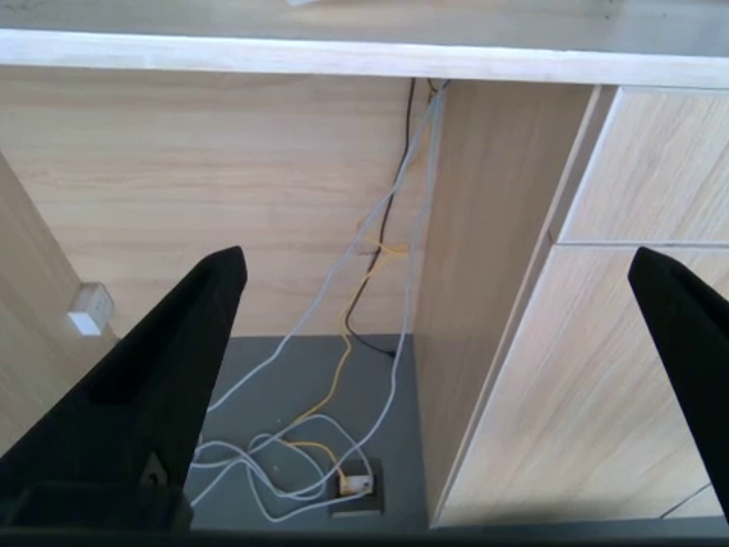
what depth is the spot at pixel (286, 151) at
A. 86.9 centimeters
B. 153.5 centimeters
A.
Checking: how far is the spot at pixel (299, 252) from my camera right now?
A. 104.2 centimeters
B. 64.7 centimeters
A.
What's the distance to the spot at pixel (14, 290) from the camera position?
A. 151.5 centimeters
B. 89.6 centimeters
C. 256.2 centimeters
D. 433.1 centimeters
B.
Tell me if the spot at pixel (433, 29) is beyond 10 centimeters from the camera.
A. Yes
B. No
A.
